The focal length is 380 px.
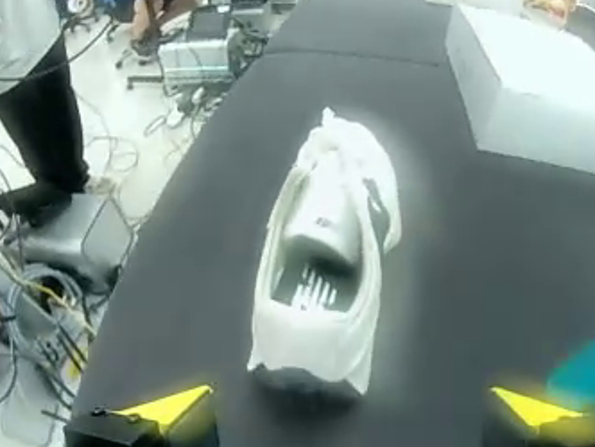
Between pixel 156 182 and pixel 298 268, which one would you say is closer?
pixel 298 268

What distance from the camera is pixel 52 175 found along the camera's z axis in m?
1.172

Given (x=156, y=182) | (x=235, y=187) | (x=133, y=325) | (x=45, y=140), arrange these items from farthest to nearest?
(x=156, y=182) > (x=45, y=140) > (x=235, y=187) > (x=133, y=325)

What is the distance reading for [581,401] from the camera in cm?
19.0

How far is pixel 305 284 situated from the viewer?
27.6 cm

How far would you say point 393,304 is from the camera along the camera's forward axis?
0.315 m

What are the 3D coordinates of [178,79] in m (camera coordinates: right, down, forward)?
(-0.713, -0.834, 2.028)

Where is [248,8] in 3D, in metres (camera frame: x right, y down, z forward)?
(-0.364, -1.392, 2.168)

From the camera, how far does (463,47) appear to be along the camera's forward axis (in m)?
0.548

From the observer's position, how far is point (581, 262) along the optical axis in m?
0.326

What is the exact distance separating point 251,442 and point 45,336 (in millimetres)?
1070

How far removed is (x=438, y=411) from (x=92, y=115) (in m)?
2.474

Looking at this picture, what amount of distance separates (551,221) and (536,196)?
40mm

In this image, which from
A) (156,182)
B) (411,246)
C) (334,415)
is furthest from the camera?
(156,182)

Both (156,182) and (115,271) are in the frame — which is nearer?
(115,271)

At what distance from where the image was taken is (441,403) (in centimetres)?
25.4

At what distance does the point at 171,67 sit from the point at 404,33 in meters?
1.648

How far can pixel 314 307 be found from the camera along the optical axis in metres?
0.266

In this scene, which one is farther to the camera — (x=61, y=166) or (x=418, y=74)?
(x=61, y=166)

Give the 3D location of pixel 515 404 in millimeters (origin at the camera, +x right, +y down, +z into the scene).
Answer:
(56, 47, 79)

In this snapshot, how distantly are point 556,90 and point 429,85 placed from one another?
8.73 inches

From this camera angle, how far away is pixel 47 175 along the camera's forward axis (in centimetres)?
115.8

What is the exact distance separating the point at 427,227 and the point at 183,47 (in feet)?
6.418
